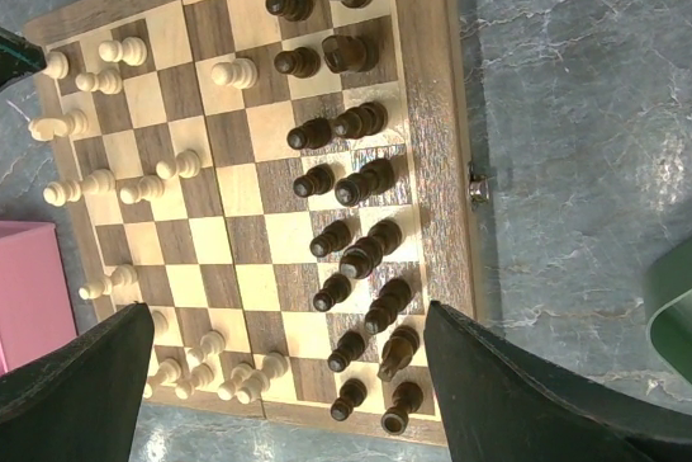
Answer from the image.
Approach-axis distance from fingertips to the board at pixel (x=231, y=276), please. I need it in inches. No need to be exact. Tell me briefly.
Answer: 5 inches more.
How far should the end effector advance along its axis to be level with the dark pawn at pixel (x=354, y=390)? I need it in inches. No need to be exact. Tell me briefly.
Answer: Around 2 inches to go.
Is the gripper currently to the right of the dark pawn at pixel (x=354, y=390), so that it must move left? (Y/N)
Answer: N
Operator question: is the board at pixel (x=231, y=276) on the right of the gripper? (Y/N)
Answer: N
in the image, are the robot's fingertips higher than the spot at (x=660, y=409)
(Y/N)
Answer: Y.
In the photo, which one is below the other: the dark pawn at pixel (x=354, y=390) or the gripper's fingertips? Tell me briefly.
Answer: In the photo, the dark pawn at pixel (x=354, y=390) is below the gripper's fingertips.
